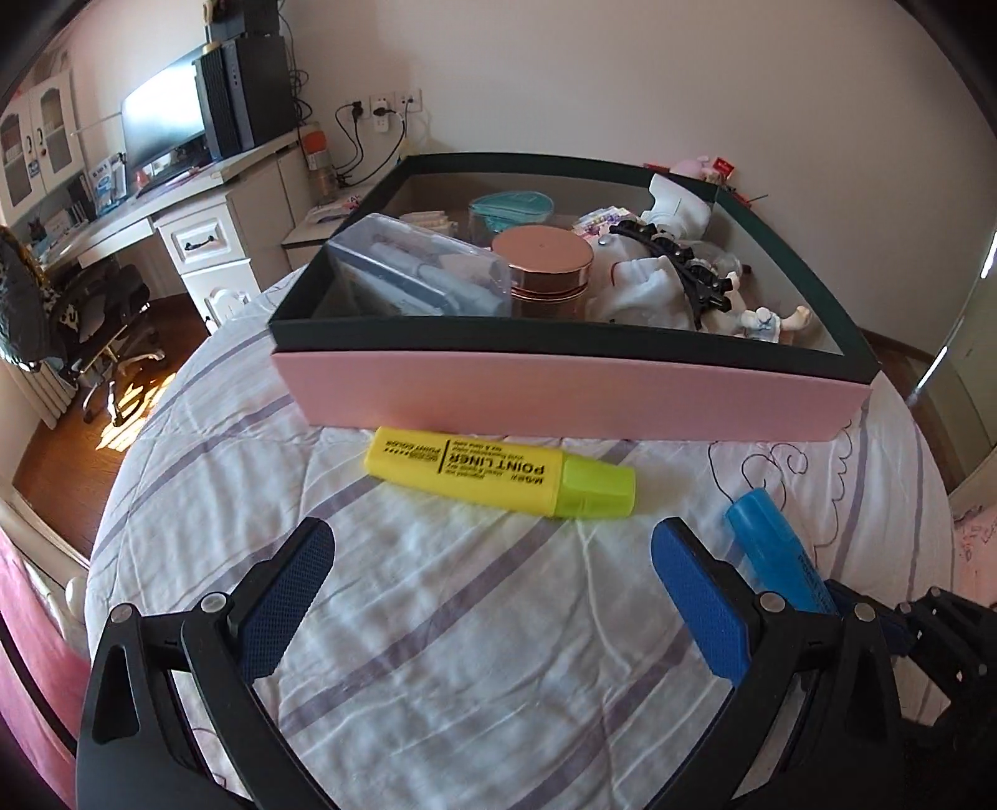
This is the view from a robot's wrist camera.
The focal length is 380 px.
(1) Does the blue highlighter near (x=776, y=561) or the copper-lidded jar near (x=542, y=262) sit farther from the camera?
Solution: The copper-lidded jar sits farther back.
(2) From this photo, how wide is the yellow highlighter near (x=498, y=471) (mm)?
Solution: Around 25 millimeters across.
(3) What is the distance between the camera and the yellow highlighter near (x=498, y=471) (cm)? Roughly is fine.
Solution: Close to 13 centimeters.
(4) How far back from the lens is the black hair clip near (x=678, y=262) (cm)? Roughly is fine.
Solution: It's roughly 17 centimeters from the lens.
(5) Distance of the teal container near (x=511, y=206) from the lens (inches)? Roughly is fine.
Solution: Around 9 inches.
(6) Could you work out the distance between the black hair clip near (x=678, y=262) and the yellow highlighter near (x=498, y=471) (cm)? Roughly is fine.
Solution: I'd say 14 centimeters.
